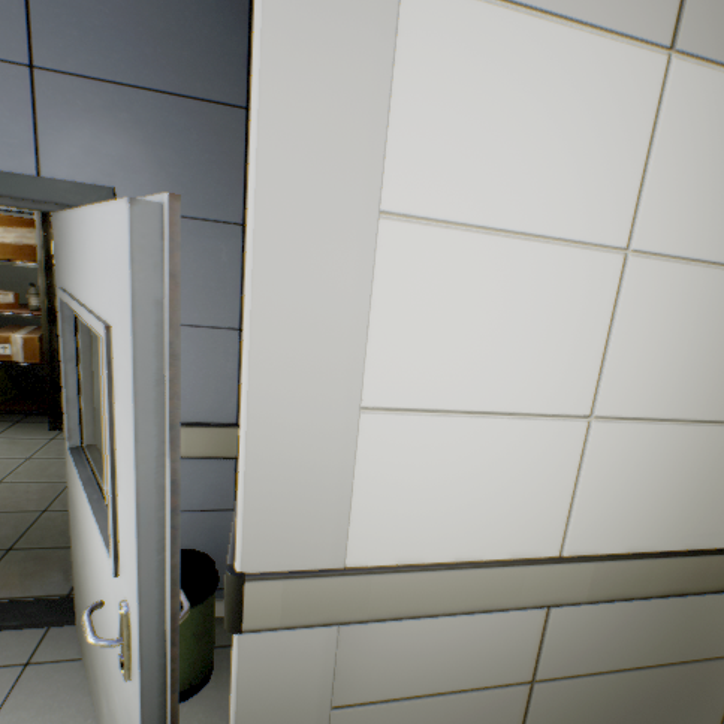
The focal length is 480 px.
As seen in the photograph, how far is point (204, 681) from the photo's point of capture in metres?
2.20

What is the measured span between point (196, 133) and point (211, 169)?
149 millimetres

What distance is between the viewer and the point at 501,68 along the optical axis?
118cm

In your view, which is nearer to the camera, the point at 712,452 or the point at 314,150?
the point at 314,150

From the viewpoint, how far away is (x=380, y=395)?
1.29 metres

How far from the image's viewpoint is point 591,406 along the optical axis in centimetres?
141

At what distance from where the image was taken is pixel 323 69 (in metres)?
1.09

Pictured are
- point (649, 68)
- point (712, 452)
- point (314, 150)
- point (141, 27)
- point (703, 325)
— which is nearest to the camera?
point (314, 150)

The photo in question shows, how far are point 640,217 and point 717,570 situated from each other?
129 centimetres

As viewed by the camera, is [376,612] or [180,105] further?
[180,105]

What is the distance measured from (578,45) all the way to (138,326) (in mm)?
1228

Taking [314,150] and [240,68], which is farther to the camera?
[240,68]

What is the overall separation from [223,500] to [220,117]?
6.04 ft

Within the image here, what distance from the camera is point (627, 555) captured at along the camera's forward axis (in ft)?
4.92

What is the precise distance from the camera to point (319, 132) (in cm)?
111

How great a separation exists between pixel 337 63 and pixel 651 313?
109 cm

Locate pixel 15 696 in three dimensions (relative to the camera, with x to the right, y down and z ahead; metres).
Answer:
(-1.51, 1.48, 2.13)

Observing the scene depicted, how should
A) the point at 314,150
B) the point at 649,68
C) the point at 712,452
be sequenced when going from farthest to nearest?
the point at 712,452
the point at 649,68
the point at 314,150

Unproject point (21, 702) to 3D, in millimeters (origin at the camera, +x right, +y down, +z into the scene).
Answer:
(-1467, 1485, 2102)

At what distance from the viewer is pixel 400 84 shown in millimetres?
1153

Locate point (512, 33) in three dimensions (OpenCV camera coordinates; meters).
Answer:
(0.36, -0.77, 1.17)

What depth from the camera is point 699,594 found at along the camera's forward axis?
5.22 ft

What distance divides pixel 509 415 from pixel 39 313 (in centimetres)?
518
